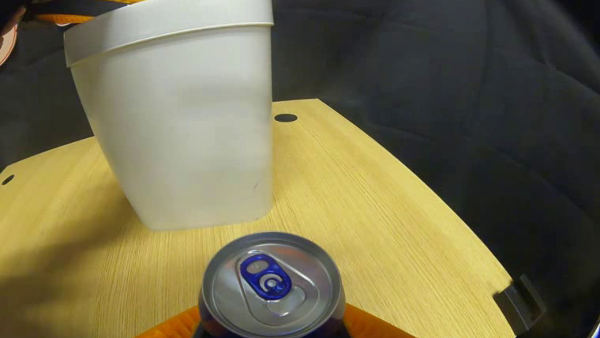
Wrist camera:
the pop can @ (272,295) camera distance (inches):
3.4
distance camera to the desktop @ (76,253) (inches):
8.1
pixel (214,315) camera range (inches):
3.1
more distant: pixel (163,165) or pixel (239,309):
pixel (163,165)
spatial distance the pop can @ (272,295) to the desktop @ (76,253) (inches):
11.8
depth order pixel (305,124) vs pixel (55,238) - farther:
pixel (305,124)
